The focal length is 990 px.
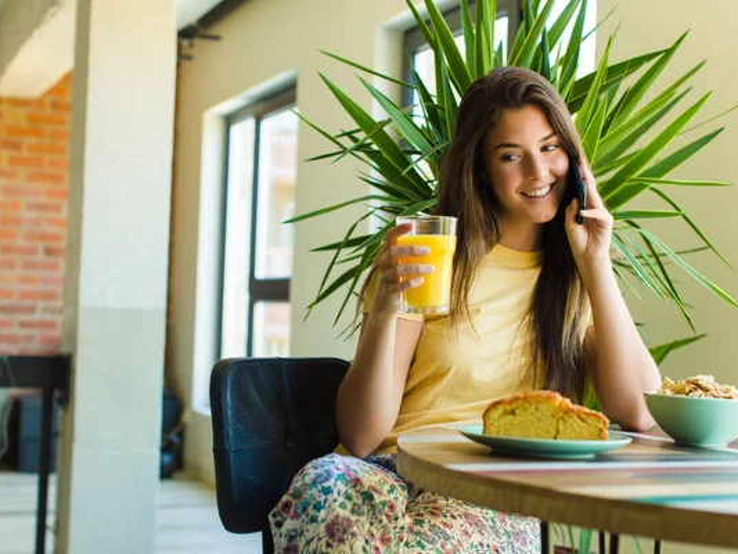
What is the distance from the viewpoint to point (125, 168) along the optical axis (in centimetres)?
327

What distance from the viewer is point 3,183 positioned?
20.5 feet

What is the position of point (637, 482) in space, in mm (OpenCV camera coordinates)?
(257, 197, 941)

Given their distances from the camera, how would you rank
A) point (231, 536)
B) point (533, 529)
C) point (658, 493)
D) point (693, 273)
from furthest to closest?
1. point (231, 536)
2. point (693, 273)
3. point (533, 529)
4. point (658, 493)

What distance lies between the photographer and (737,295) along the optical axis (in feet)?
7.73

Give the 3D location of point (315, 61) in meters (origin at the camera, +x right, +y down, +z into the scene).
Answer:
(-0.25, -1.00, 4.59)

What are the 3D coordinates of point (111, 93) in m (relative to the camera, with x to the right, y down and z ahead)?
(-0.85, -0.61, 3.27)

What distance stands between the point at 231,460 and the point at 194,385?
441 cm

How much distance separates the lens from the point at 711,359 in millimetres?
2402

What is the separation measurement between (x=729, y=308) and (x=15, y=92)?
5051 mm

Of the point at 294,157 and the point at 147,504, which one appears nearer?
the point at 147,504

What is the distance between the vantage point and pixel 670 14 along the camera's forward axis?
2612mm

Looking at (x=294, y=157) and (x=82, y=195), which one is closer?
(x=82, y=195)

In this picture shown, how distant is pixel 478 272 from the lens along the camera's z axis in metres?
1.71

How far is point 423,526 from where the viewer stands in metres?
1.31

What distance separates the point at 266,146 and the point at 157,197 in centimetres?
241

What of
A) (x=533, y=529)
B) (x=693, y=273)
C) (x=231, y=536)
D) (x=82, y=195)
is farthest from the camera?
(x=231, y=536)

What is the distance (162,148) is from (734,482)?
2.64 metres

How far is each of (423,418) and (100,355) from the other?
1.88 meters

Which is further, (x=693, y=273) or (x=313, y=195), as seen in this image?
(x=313, y=195)

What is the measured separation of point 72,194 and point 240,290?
262 cm

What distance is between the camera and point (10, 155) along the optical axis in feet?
20.5

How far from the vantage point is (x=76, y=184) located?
3.33 m
